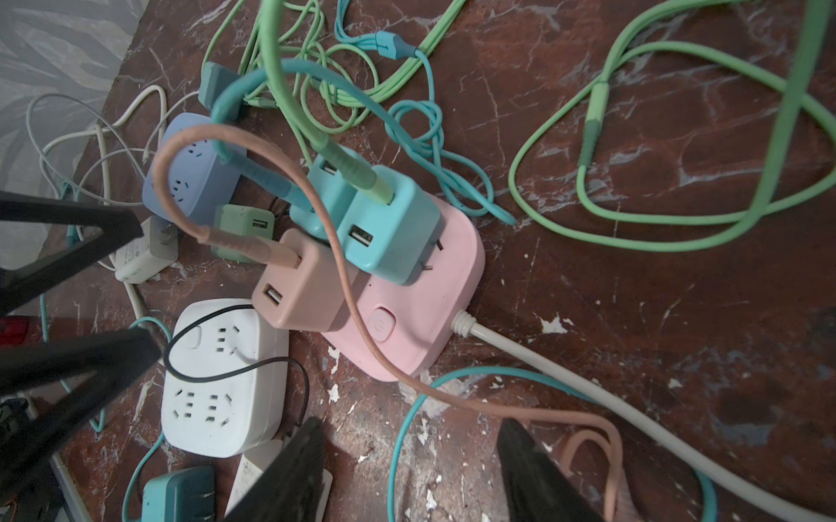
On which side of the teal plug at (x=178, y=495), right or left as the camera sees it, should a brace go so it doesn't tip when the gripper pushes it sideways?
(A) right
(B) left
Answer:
B
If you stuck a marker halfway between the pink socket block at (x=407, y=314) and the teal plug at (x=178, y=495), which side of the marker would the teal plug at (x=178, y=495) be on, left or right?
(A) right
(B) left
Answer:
B
